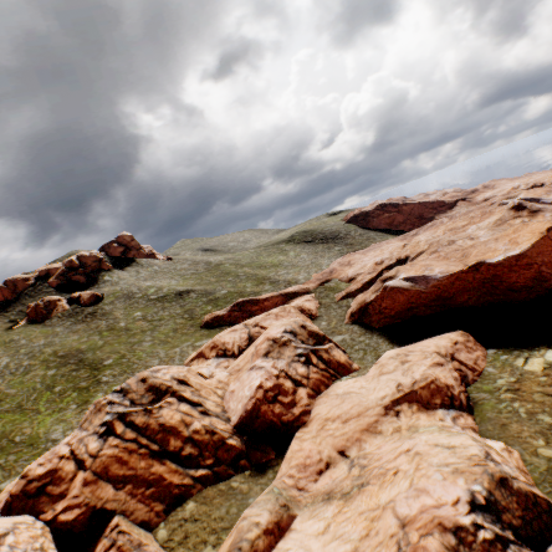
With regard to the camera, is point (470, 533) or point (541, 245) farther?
point (541, 245)

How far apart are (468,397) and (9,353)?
60519 mm

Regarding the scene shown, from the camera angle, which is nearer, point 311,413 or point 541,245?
point 311,413

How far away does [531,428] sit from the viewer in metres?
30.5

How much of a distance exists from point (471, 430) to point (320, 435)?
11636 millimetres

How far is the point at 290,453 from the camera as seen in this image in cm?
3219

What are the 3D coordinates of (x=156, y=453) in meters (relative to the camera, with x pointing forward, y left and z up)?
(31.78, 9.20, -13.67)

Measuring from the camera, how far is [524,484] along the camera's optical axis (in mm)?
20972

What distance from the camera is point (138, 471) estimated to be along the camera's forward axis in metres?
30.8

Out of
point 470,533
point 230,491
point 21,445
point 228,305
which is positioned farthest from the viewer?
point 228,305

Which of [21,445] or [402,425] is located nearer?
[402,425]

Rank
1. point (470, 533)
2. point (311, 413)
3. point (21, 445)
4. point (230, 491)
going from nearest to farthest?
point (470, 533) < point (230, 491) < point (311, 413) < point (21, 445)

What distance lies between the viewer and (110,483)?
1175 inches

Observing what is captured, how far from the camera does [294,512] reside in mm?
26934

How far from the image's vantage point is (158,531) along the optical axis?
28.6 m

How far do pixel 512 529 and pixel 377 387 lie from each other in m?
16.7

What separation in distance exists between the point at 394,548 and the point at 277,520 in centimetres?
833

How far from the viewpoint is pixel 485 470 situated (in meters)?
20.5

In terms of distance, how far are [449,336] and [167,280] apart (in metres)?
55.6

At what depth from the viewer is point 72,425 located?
137ft

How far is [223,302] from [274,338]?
26.6 metres

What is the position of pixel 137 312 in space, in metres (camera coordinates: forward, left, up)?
(67.41, 22.89, -6.05)

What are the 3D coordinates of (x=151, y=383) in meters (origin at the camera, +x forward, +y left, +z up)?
(36.87, 11.20, -9.68)
